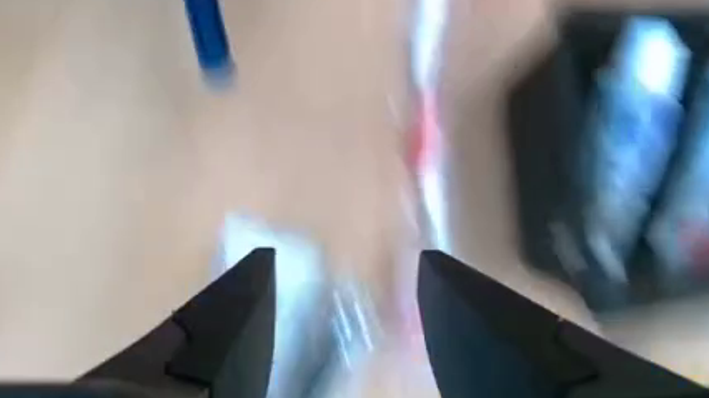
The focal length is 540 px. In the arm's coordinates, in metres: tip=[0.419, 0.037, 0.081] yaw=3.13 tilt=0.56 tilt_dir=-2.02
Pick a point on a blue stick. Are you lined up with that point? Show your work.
Blue stick: at (202, 5)
Going straight down, the gripper lands at: (266, 263)
Error right in the image ≈ -0.029 m
Error up in the image ≈ 0.075 m
Image right, in the arm's axes = (cos(yaw), sin(yaw)) = (cos(3.13), sin(3.13)) = (-1.000, 0.012)
Image up, in the arm's axes = (-sin(yaw), cos(yaw)) = (-0.012, -1.000)
Move = error right * image right + error up * image up = -0.029 * (-1.000, 0.012) + 0.075 * (-0.012, -1.000) = (0.028, -0.075) m
Target = tip + move = (0.419, 0.037) + (0.028, -0.075) = (0.447, -0.038) m
Length of the move = sqrt(0.028^2 + (-0.075)^2) = 0.080 m
Lined up (within 0.02 m)? 0.080 >= 0.02, so no
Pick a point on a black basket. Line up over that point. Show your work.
Black basket: at (704, 165)
Going straight down, the gripper lands at: (266, 263)
Error right in the image ≈ 0.181 m
Error up in the image ≈ 0.040 m
Image right, in the arm's axes = (cos(yaw), sin(yaw)) = (cos(3.13), sin(3.13)) = (-1.000, 0.012)
Image up, in the arm's axes = (-sin(yaw), cos(yaw)) = (-0.012, -1.000)
Move = error right * image right + error up * image up = 0.181 * (-1.000, 0.012) + 0.040 * (-0.012, -1.000) = (-0.181, -0.038) m
Target = tip + move = (0.419, 0.037) + (-0.181, -0.038) = (0.238, -0.001) m
Length of the move = sqrt((-0.181)^2 + (-0.038)^2) = 0.185 m
Lined up already (within 0.02 m)? 0.185 >= 0.02, so no
